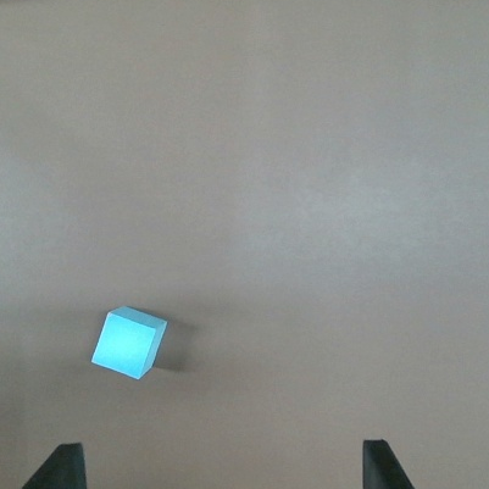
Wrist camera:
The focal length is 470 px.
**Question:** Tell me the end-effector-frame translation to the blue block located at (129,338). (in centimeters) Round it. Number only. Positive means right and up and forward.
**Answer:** -13, -5, 36

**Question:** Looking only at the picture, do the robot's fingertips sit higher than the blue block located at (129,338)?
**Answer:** no

